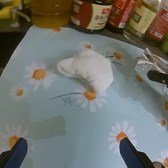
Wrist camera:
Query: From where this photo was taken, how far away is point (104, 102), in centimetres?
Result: ~22.9 cm.
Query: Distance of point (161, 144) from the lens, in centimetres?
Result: ~20.6 cm.
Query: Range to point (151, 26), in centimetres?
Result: ~30.6 cm.
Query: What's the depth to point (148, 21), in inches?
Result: ~10.5 in.
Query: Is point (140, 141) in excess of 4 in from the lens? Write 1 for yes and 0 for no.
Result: 1
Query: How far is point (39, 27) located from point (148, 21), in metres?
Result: ~0.292 m.
